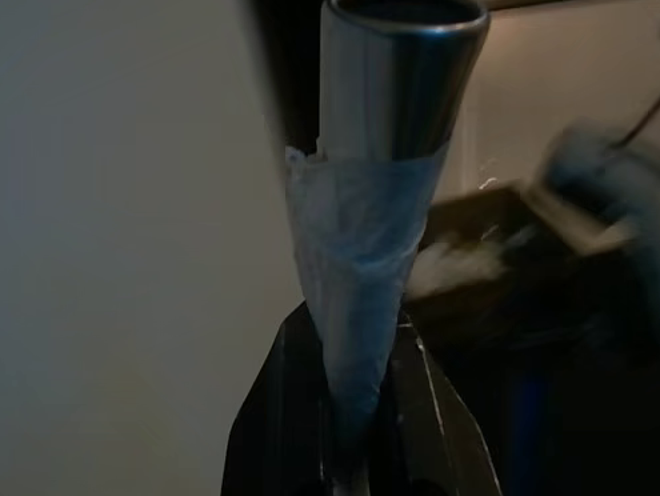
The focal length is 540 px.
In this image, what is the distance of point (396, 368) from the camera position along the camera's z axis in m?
0.076

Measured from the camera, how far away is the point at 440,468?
66 millimetres

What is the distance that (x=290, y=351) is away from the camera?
0.076 metres

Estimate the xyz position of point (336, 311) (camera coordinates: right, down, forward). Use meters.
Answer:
(0.001, 0.008, 0.066)

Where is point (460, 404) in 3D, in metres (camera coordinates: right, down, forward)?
(0.018, 0.022, 0.075)

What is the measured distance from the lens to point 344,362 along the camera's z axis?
0.070 meters

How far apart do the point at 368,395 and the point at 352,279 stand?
20 millimetres

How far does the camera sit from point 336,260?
0.063 metres

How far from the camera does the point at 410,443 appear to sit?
67 millimetres

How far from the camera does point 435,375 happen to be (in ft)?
0.253

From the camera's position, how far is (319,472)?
0.064 m

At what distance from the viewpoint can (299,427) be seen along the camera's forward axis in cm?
6.8

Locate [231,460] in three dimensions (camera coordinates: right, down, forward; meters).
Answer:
(-0.013, 0.028, 0.068)
